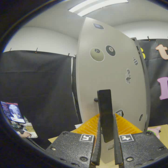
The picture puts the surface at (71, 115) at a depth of 46.4 in.
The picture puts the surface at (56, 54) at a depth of 49.1 in.
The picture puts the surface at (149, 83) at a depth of 23.2 in.
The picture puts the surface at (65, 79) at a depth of 50.3 in.
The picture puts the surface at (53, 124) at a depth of 38.2 in.
